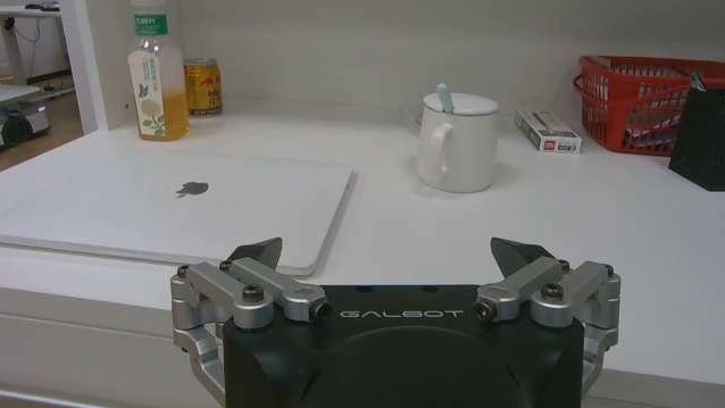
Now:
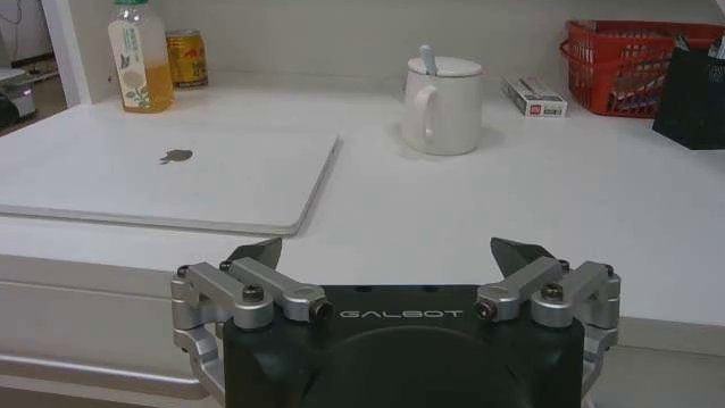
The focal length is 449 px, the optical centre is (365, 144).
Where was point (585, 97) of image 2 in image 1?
[599, 133]
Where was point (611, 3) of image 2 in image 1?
[625, 39]
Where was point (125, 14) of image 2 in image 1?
[145, 44]
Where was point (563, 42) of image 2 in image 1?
[576, 77]
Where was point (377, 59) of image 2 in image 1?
[390, 89]
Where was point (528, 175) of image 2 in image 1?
[545, 216]
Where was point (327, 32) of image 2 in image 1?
[341, 62]
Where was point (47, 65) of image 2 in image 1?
[62, 82]
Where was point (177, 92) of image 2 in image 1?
[193, 120]
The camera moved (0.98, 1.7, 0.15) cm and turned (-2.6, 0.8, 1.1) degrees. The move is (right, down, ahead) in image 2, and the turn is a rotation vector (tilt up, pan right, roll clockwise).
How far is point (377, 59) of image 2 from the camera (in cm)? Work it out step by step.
In image 1: (390, 89)
Lens distortion: small
Without the rotation = (390, 89) rotated by (2.6, -0.8, -1.1) degrees = (383, 68)
Shift in y = 68 - 59 = 9 px, too small to triangulate
Estimated depth ≈ 81.1 cm
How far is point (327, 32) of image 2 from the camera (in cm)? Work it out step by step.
In image 1: (341, 62)
Lens distortion: small
Without the rotation = (341, 62) rotated by (2.6, -0.8, -1.1) degrees = (333, 41)
Shift in y = 41 - 32 = 9 px, too small to triangulate
Estimated depth ≈ 80.4 cm
